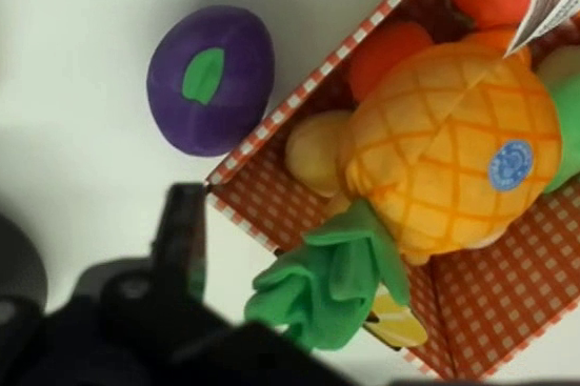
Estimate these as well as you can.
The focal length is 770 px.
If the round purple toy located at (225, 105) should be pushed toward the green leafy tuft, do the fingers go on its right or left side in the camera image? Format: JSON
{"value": "left"}

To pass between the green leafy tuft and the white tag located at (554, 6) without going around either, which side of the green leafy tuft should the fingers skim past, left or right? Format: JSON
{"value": "right"}

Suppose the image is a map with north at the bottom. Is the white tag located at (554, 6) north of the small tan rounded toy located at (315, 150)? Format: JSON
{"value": "no"}

